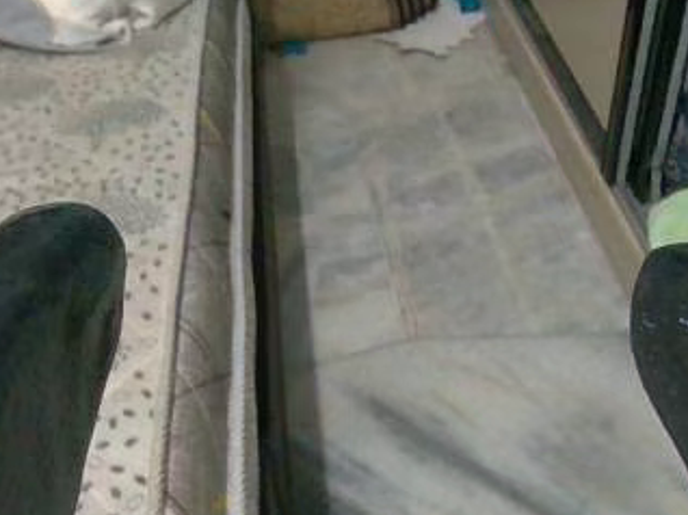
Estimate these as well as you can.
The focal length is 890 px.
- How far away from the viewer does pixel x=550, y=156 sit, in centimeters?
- About 135.8 cm from the camera.
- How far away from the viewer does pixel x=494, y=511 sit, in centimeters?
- About 94.9 cm from the camera.
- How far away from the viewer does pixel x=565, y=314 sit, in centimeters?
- About 113.3 cm from the camera.
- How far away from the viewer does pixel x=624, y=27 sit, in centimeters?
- About 106.2 cm from the camera.
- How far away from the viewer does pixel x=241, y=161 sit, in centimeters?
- About 86.0 cm from the camera.
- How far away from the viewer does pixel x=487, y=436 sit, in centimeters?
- About 101.1 cm from the camera.
